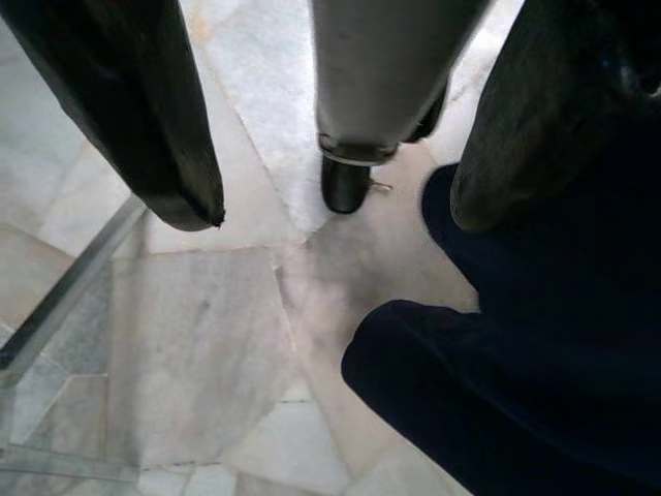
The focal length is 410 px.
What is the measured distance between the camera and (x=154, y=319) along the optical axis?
601mm

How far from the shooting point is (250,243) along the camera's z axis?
60.0 cm

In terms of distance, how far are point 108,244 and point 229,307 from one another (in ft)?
0.596

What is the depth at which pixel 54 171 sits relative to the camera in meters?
0.592

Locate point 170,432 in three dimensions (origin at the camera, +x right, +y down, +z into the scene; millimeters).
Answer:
(-233, 259, 601)

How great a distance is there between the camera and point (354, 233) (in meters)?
0.600

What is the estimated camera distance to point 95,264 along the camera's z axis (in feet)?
1.549

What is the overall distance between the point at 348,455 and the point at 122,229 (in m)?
0.451

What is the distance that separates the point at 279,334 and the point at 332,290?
100mm

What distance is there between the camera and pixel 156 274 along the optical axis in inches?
23.61

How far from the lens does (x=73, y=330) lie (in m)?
0.595

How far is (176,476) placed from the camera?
1.970 ft

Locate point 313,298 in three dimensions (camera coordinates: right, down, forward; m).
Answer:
(-0.024, 0.062, 0.602)

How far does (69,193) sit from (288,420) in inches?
18.04

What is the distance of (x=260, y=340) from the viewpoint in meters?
0.604

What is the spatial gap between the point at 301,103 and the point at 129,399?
19.57 inches

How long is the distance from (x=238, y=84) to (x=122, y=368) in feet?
1.462

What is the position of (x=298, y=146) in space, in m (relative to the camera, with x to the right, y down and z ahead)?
(-0.045, -0.159, 0.597)
